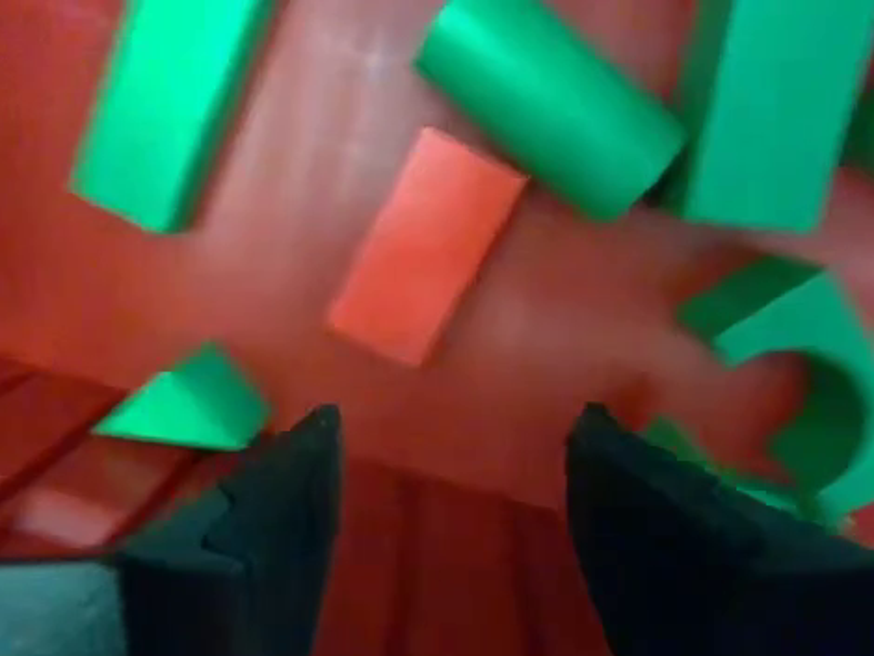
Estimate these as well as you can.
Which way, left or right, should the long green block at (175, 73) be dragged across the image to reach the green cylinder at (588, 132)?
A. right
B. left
A
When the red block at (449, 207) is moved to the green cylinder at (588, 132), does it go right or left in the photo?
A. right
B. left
A
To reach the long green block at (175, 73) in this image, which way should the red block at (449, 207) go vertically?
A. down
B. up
B
